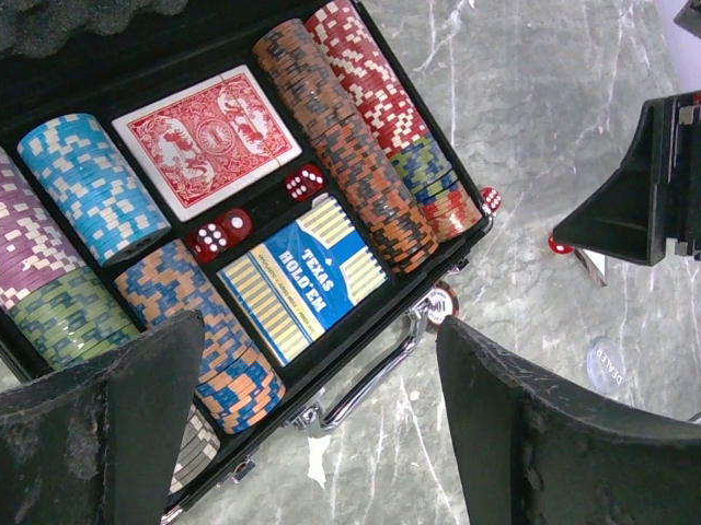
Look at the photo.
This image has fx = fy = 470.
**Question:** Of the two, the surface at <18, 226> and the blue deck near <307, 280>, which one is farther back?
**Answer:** The blue deck near <307, 280>.

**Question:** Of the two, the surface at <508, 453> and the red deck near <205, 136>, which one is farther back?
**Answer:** The red deck near <205, 136>.

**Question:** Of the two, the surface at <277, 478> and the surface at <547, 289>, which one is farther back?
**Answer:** The surface at <547, 289>.

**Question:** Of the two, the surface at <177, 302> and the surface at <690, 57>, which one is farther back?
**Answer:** The surface at <690, 57>.

